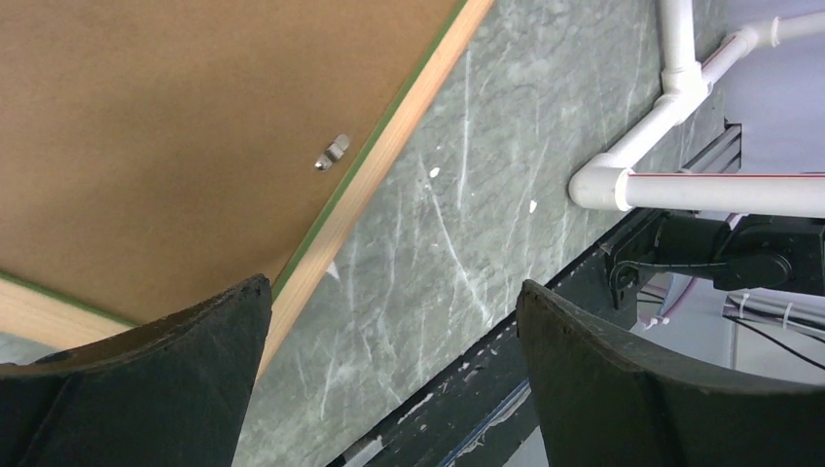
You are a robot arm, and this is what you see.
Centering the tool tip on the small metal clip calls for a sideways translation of 1.3 inches left.
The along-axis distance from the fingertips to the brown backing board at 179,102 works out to 2.4 inches.
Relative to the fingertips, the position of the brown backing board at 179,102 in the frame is higher.
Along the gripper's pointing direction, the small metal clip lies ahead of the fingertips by 3.2 inches.
